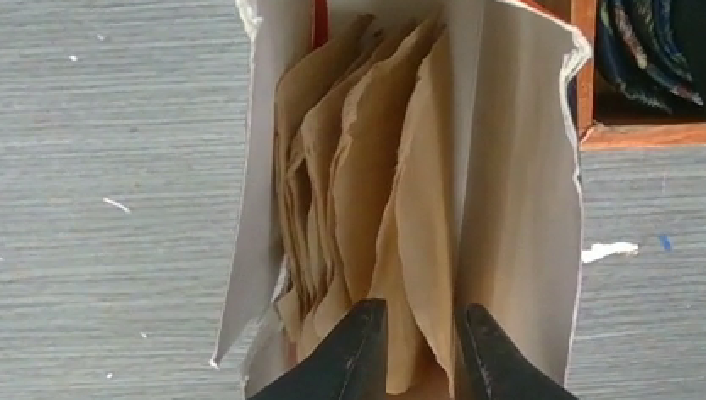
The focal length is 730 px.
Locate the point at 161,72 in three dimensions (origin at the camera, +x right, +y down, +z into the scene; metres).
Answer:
(-0.061, -0.041, 0.249)

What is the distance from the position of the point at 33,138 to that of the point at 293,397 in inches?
7.77

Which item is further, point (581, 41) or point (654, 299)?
point (654, 299)

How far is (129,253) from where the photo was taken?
0.271 meters

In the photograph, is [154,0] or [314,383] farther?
[154,0]

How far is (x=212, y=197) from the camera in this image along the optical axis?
0.860ft

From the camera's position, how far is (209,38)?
0.801 feet

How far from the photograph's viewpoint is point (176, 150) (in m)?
0.257

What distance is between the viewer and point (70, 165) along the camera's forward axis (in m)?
0.261

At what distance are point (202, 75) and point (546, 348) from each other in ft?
0.520

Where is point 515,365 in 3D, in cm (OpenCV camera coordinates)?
(2.4, 2.4, 10.3)

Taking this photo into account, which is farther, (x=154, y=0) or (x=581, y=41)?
(x=154, y=0)

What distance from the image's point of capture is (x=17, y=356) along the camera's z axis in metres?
0.288

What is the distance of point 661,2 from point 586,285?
12.2cm

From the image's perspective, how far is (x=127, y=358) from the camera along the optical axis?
28.6 centimetres

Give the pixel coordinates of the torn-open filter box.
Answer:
[522,178]

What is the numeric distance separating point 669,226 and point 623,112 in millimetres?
74

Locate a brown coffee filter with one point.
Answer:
(405, 182)

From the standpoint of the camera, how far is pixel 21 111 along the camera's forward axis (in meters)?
0.256
